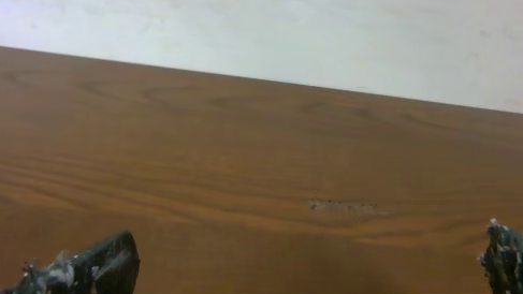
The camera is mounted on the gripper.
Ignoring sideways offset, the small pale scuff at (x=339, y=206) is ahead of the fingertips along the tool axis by 9 in.
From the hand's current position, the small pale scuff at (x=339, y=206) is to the right.
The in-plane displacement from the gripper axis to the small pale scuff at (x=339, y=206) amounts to 1 in to the right and 5 in down.
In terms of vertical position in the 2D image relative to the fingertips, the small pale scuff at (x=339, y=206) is further up.
